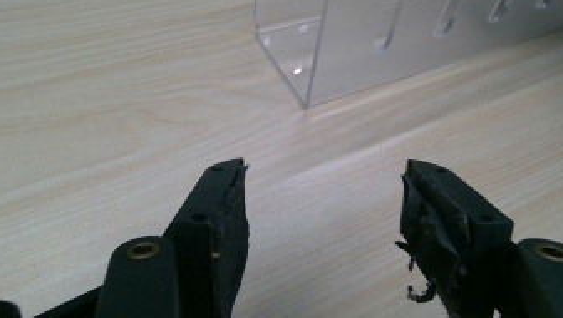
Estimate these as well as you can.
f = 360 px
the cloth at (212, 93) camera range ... No cloth in view
